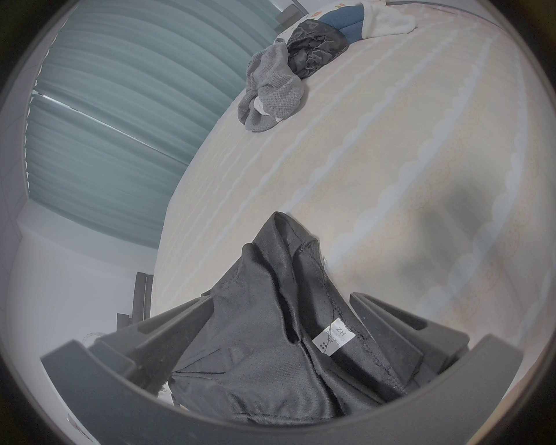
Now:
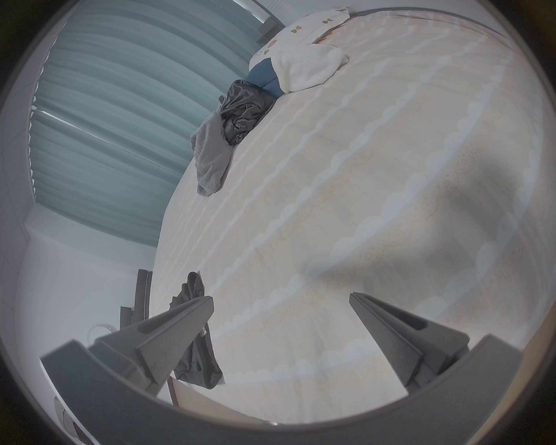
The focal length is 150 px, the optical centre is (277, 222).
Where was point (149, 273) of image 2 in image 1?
[149, 276]
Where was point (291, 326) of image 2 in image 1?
out of view
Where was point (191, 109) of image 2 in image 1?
[204, 92]
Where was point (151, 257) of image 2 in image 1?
[151, 258]
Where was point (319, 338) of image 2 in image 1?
out of view
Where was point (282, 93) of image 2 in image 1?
[359, 38]
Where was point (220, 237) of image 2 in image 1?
[345, 138]
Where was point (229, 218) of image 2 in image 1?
[358, 113]
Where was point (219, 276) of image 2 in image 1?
[383, 184]
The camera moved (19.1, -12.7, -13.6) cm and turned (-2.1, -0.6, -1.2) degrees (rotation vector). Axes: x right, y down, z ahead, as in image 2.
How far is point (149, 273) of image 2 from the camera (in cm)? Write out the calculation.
Same point in image 1: (149, 276)
Lens distortion: too large to triangulate
Depth by eye ≈ 193.9 cm
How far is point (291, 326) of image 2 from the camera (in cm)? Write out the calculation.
Same point in image 1: out of view, so can't triangulate
Depth by eye ≈ 12.8 cm
